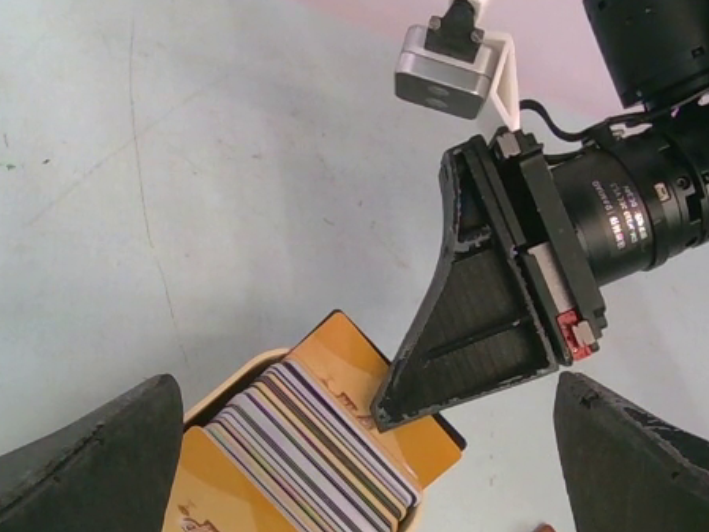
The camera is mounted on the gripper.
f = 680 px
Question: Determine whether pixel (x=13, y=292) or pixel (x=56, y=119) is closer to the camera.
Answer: Pixel (x=13, y=292)

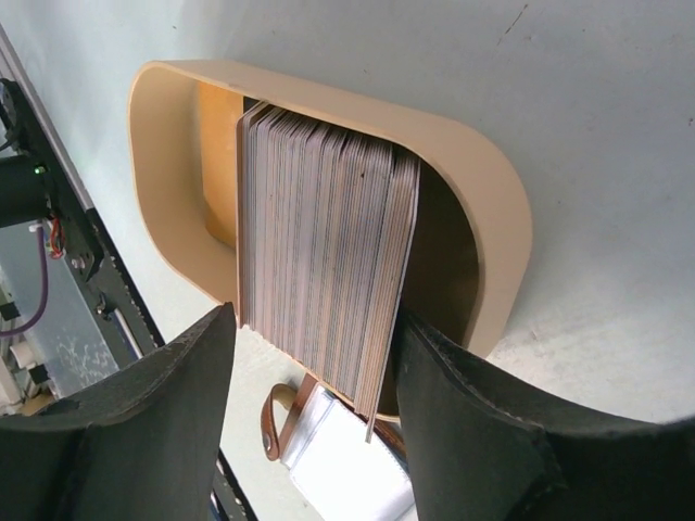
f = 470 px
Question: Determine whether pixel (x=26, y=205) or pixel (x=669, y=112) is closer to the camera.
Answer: Pixel (x=669, y=112)

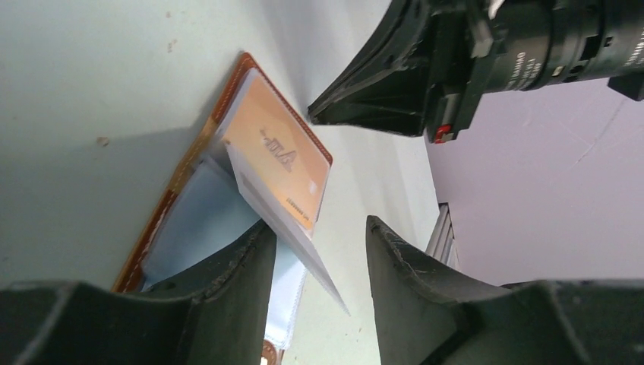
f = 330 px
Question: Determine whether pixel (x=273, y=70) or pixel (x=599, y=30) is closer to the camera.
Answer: Pixel (x=599, y=30)

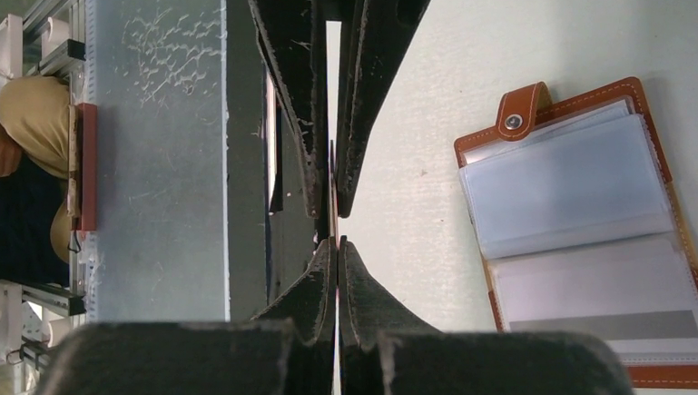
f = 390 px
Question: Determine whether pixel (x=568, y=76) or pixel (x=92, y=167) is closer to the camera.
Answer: Pixel (x=568, y=76)

